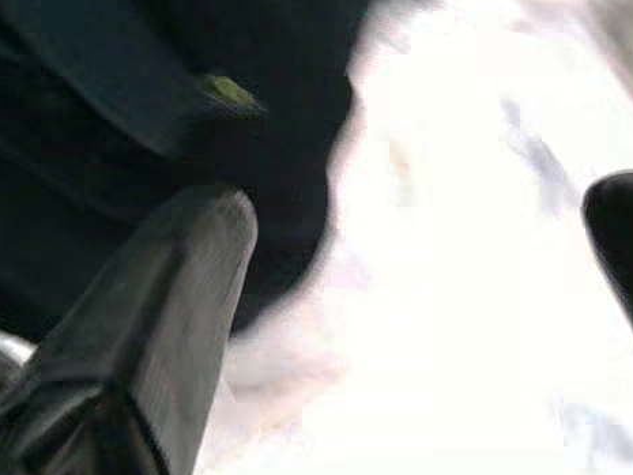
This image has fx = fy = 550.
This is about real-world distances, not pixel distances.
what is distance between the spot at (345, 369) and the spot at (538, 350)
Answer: A string stretched from the spot at (345, 369) to the spot at (538, 350) would measure 25.8 cm.
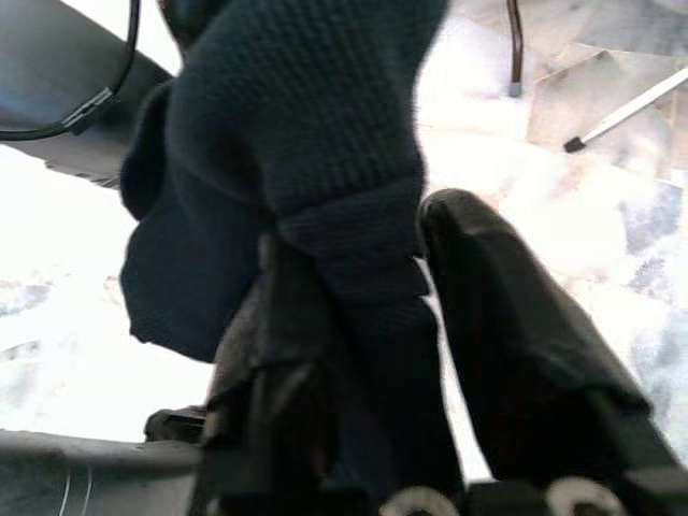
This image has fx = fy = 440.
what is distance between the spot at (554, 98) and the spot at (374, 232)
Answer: A string stretched from the spot at (554, 98) to the spot at (374, 232) would measure 104.4 cm.
